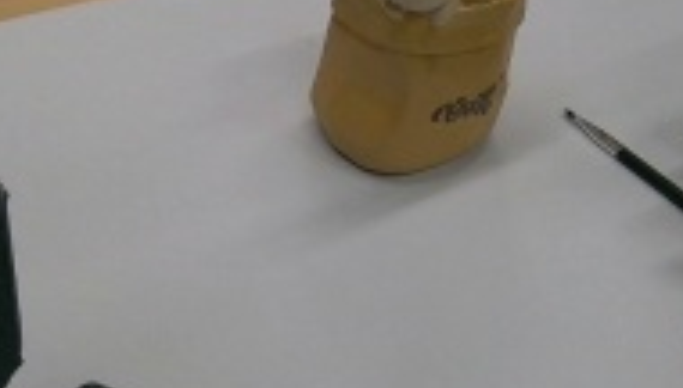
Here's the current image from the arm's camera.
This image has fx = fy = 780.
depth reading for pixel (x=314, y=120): 36.5 centimeters
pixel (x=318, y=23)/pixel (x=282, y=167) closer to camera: Pixel (x=282, y=167)
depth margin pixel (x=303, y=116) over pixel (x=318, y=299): 8.4 centimeters
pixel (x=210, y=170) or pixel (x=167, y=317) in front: Pixel (x=167, y=317)
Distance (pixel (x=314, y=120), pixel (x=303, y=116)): 0.6 centimeters
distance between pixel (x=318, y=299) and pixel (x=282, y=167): 7.6 centimeters
